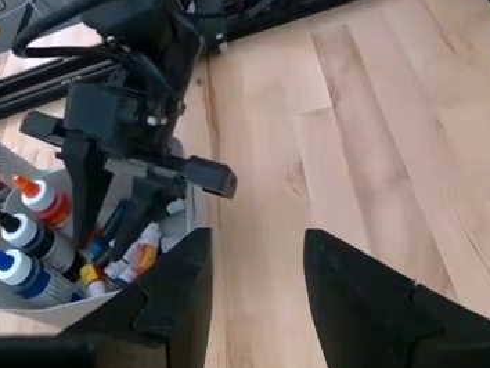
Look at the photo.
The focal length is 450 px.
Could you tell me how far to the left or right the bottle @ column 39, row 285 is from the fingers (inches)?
6.7 inches left
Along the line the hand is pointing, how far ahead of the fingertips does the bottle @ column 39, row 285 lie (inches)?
~9.4 inches
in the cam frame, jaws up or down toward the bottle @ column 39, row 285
down
